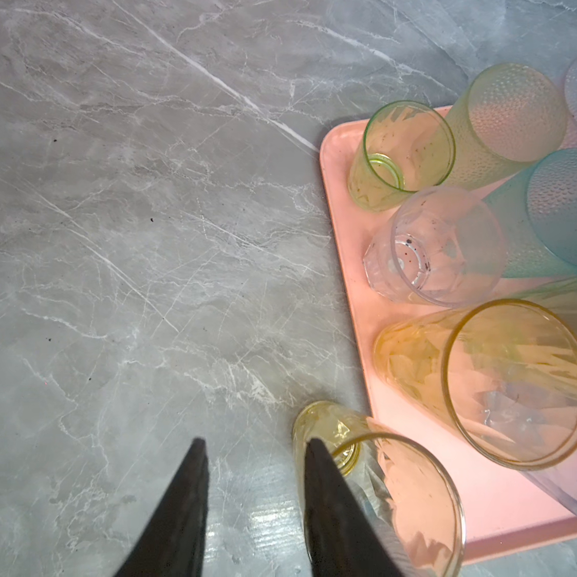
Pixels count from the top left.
Please report the distance between the lens and the pale blue tumbler at <566, 207>. Answer in inches. -> 9.0 inches
Give the two-axis move, ignoring depth, that centers the gripper on the salmon-pink rectangular plastic tray at <515, 520>. Answer in inches. -> 8.8 inches right / 9.3 inches down
What is the lateral distance, with direction, from the gripper tips to the pale blue tumbler at <566, 207>, in inches? -> 8.0 inches right
Vertical offset of the pale blue tumbler at <566, 207> w.r.t. gripper axis, gripper frame. Answer in inches. -> 0.6 inches up
